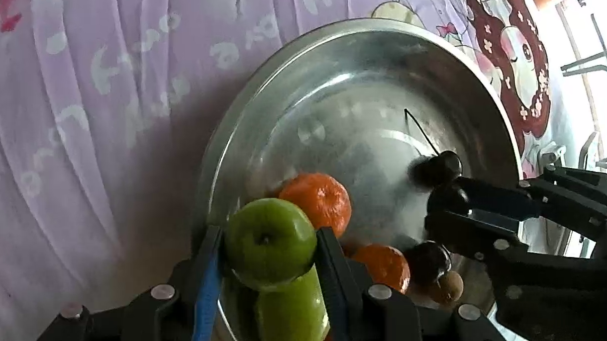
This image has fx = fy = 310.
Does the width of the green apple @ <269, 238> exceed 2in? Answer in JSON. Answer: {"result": false}
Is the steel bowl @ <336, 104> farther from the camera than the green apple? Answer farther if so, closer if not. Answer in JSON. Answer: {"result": "farther"}
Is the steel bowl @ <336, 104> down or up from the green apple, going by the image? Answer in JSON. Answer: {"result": "up"}
